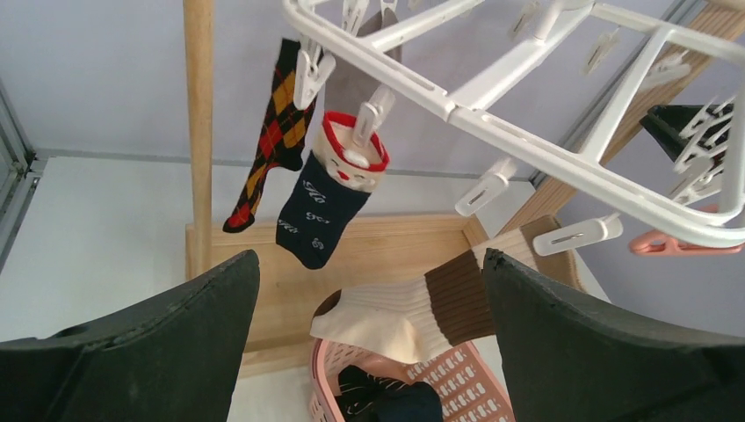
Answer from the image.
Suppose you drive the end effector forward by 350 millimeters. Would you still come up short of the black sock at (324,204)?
nope
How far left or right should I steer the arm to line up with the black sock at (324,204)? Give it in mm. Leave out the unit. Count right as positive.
-51
